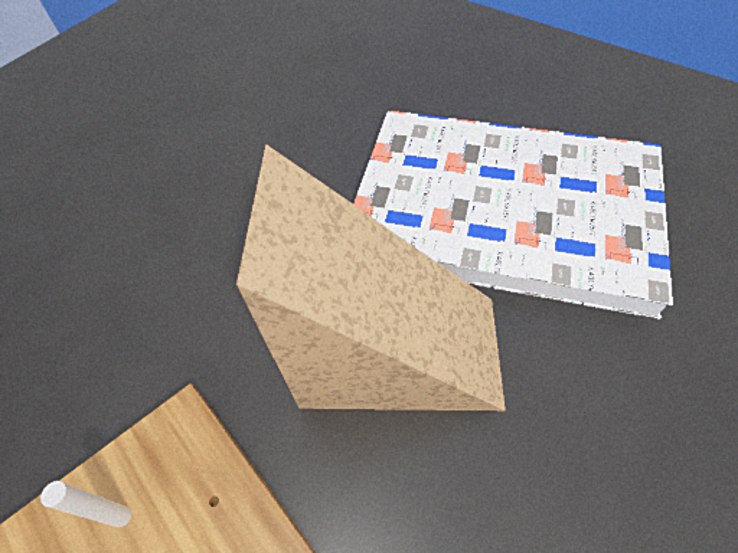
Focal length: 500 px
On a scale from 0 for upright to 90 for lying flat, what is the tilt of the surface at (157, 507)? 90°
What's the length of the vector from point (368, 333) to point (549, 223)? 18.6 cm
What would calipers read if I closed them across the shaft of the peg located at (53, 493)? 1.0 cm
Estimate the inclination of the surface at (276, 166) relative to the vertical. 42°
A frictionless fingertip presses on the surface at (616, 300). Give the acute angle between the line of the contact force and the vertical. 89°
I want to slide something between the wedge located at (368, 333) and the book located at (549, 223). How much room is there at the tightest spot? 1.0 cm
